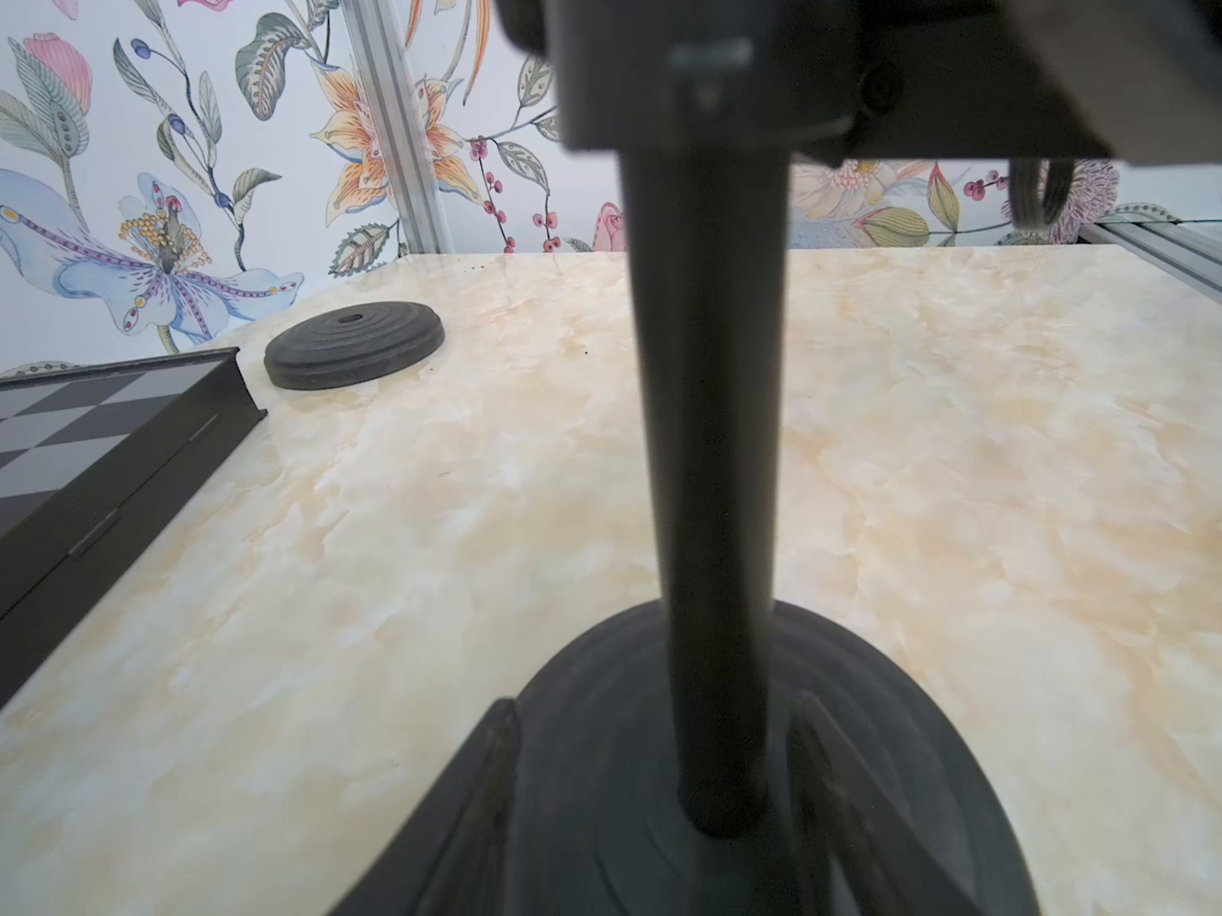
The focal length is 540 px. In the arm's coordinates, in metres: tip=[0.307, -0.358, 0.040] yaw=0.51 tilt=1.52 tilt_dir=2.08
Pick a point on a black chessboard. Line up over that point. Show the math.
Black chessboard: at (49, 468)
Where the gripper would land: (656, 729)
Offset right in the image ~ -0.222 m
Offset up in the image ~ 0.106 m
Image right, in the arm's axes = (cos(yaw), sin(yaw)) = (cos(0.51), sin(0.51)) = (0.873, 0.488)
Image up, in the arm's axes = (-sin(yaw), cos(yaw)) = (-0.488, 0.873)
Move = offset right * image right + offset up * image up = -0.222 * (0.873, 0.488) + 0.106 * (-0.488, 0.873) = (-0.246, -0.016) m
Target = tip + move = (0.307, -0.358) + (-0.246, -0.016) = (0.061, -0.374) m
Distance to move = sqrt((-0.246)**2 + (-0.016)**2) = 0.247 m
Lined up already (within 0.02 m)? 0.247 >= 0.02, so no
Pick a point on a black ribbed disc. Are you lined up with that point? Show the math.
Black ribbed disc: at (357, 342)
Where the gripper would land: (656, 729)
Offset right in the image ~ -0.189 m
Offset up in the image ~ 0.262 m
Image right, in the arm's axes = (cos(yaw), sin(yaw)) = (cos(0.51), sin(0.51)) = (0.873, 0.488)
Image up, in the arm's axes = (-sin(yaw), cos(yaw)) = (-0.488, 0.873)
Move = offset right * image right + offset up * image up = -0.189 * (0.873, 0.488) + 0.262 * (-0.488, 0.873) = (-0.293, 0.136) m
Target = tip + move = (0.307, -0.358) + (-0.293, 0.136) = (0.014, -0.222) m
Distance to move = sqrt((-0.293)**2 + 0.136**2) = 0.323 m
Lined up (within 0.02 m)? 0.323 >= 0.02, so no
